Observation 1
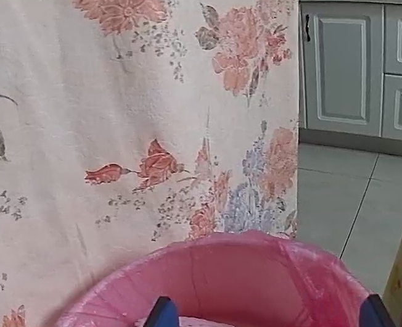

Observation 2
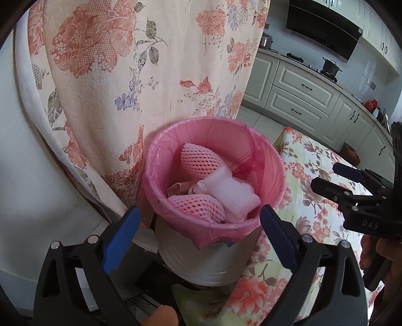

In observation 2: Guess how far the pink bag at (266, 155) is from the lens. 28.6 cm
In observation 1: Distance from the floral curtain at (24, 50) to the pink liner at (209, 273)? 23.2 cm
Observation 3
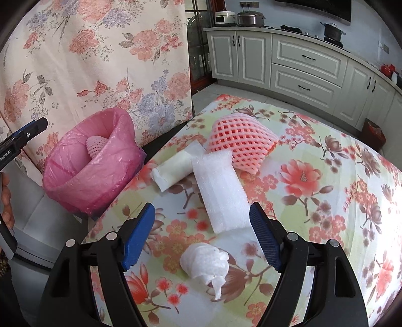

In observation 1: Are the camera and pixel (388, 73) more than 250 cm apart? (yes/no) no
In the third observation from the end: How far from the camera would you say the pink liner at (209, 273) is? 32.0 cm
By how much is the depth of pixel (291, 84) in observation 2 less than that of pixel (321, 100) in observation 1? 50.4 cm
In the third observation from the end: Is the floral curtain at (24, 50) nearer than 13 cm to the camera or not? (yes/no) no
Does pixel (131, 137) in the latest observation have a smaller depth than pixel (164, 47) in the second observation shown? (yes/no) no
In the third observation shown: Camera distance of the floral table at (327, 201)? 17.7 cm
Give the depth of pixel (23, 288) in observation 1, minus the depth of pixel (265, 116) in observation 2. -146.4 cm
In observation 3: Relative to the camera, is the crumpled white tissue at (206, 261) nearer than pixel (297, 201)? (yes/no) yes
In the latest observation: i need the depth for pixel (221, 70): 159.6 cm
